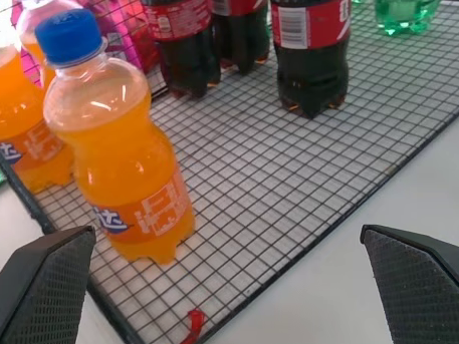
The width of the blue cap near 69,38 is 3 cm.
